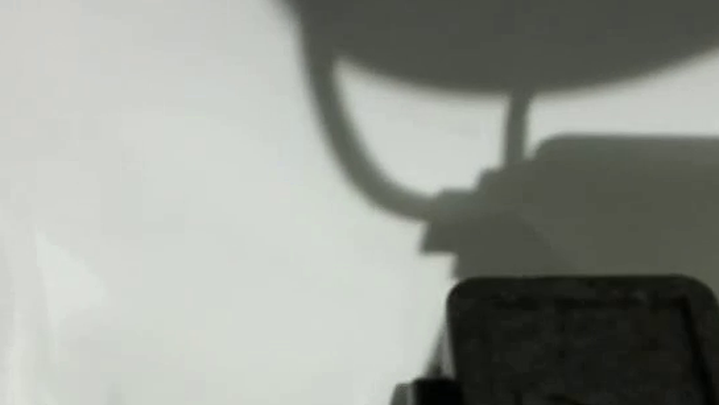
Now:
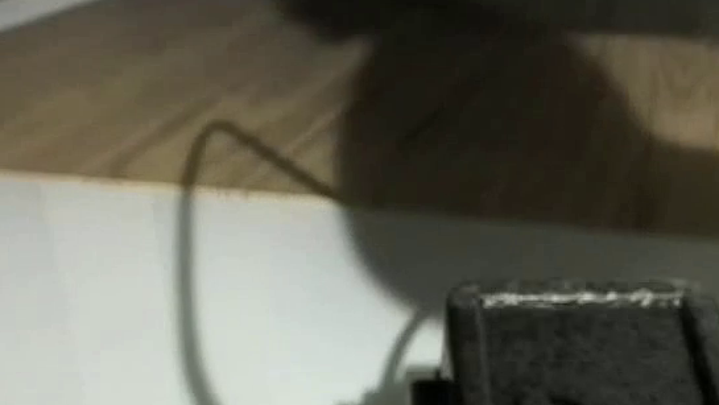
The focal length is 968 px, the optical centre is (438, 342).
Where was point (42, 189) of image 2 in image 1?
out of view
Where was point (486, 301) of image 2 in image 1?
moved
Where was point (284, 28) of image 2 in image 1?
out of view
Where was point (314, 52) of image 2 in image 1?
out of view
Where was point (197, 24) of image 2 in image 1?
out of view
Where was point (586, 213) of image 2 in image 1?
out of view
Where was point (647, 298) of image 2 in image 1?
moved
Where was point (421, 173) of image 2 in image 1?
out of view
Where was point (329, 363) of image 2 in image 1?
out of view
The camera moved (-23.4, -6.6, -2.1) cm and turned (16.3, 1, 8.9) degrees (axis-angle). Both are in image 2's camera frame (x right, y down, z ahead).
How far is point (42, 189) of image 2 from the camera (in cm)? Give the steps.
Match in image 1: out of view, so can't triangulate
Estimated depth ~ 62.5 cm
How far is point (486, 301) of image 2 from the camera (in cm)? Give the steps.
Match in image 1: it moved, so can't triangulate
Estimated depth ~ 17.1 cm
